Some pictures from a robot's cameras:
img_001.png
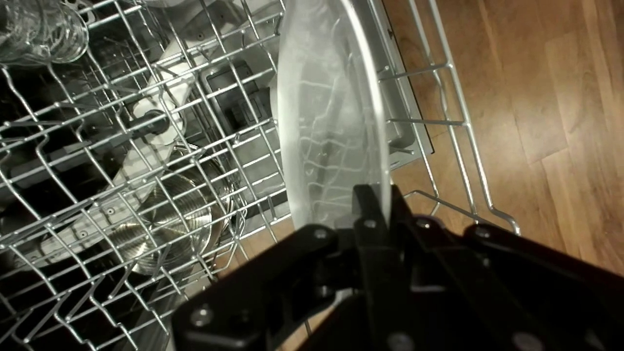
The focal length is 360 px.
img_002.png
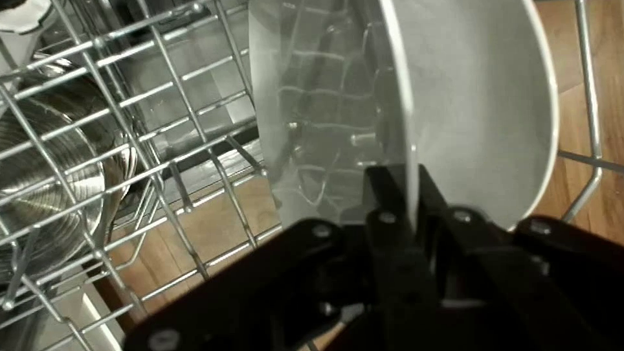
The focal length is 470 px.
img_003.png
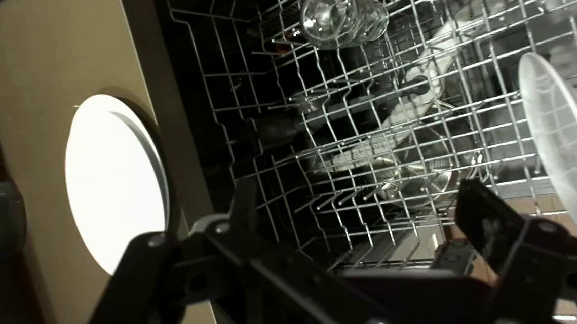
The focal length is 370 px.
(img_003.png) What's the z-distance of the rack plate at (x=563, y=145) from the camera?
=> 39.3 cm
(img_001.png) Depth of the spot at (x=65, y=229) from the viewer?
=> 42.1 cm
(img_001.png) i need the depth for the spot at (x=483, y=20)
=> 104.1 cm
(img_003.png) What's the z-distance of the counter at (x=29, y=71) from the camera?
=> 54.9 cm
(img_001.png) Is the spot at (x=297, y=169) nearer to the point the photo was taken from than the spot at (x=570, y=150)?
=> Yes
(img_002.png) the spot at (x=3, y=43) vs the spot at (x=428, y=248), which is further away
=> The spot at (x=3, y=43)
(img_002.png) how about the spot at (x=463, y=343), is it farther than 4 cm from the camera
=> Yes
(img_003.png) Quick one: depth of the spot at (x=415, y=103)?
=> 56.9 cm
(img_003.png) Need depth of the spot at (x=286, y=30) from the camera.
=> 63.3 cm
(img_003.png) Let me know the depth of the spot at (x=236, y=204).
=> 13.4 cm
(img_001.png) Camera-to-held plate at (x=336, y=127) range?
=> 20.8 cm
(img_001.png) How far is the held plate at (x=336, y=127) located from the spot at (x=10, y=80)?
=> 36.0 cm
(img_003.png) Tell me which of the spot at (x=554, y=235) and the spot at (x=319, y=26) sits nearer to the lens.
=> The spot at (x=554, y=235)
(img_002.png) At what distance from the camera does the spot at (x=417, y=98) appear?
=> 21.9 cm
